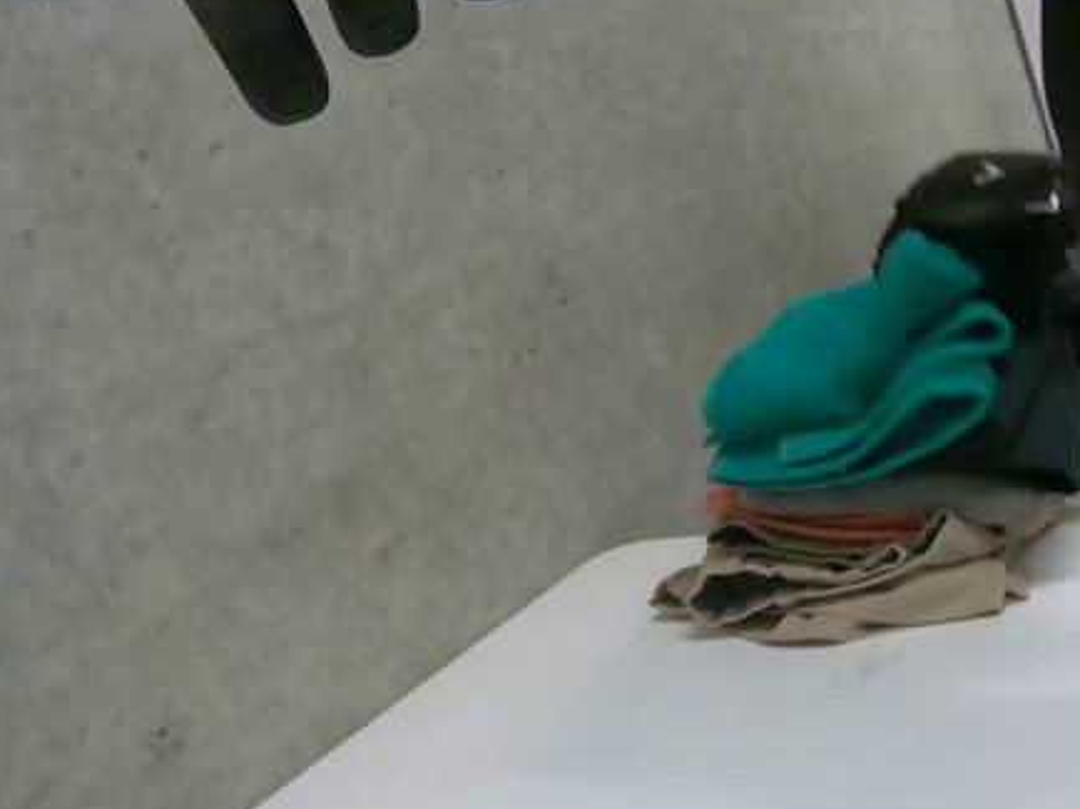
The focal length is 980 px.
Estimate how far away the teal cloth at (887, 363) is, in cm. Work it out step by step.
Physical size ≈ 21.8 cm
Endpoints: (710, 477), (985, 302)
Apparent size = √((985 - 710)² + (477 - 302)²) = 326 px
Distance = focal length × physical size / apparent size = 980 × 21.8 / 326 = 65.5 cm
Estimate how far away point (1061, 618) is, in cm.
53.4
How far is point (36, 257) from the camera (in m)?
0.614
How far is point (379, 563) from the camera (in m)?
0.767
